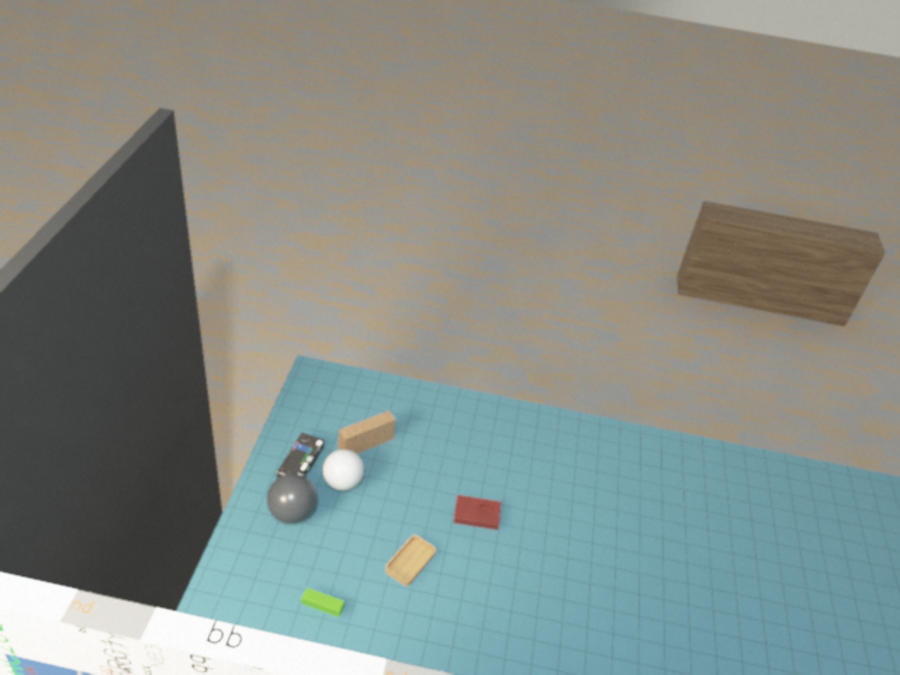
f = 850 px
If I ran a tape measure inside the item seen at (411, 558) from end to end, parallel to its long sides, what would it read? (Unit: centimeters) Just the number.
6.3

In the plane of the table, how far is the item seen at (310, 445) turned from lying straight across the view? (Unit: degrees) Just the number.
72

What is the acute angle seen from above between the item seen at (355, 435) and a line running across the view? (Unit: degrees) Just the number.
33

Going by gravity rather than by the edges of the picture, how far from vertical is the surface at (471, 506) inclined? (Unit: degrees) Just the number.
89

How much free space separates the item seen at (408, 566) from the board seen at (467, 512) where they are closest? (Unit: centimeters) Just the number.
5.4

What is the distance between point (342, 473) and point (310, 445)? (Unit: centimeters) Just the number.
9.1

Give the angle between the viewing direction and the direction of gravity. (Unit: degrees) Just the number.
49

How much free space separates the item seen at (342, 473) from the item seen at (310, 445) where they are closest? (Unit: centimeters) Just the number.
2.4

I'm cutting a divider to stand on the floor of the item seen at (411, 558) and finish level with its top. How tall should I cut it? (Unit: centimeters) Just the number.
0.8

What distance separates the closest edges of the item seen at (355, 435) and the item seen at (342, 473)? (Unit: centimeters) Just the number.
1.5

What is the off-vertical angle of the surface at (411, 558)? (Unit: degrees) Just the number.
90

